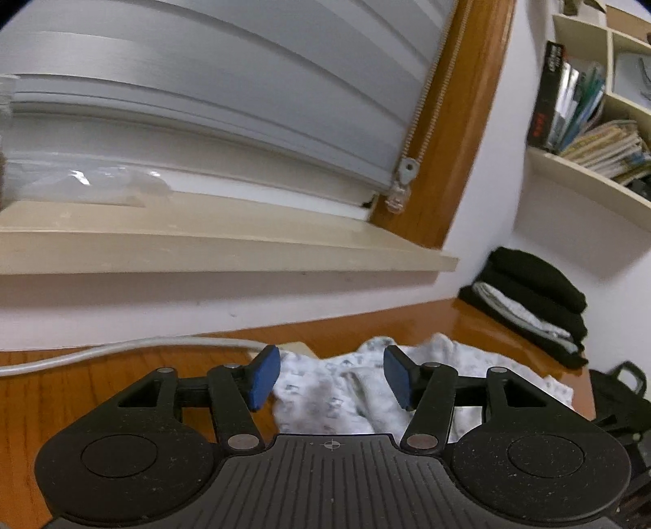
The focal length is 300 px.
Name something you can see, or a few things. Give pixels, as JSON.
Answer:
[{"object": "white cable", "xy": [121, 346]}, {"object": "window sill", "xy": [204, 240]}]

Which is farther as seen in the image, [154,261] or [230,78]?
[230,78]

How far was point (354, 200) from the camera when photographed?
453 millimetres

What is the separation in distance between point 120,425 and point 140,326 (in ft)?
0.607

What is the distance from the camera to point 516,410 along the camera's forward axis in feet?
0.211

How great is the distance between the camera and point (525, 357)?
1.607 ft

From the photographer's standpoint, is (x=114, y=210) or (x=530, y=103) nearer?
(x=114, y=210)

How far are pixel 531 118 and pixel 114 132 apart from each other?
87.6 cm

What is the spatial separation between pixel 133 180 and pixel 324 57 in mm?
236

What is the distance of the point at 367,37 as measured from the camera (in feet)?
0.940

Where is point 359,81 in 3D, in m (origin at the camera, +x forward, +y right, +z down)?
(0.318, 0.032, -0.241)

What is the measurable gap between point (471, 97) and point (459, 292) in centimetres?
46.3

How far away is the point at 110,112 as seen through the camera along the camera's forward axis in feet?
0.541

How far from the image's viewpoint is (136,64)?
0.520 feet

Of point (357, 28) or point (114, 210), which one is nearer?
point (114, 210)

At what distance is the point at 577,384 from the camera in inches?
17.70

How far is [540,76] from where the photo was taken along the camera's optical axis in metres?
0.549

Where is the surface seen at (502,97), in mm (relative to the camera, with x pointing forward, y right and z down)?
(460, 339, -362)
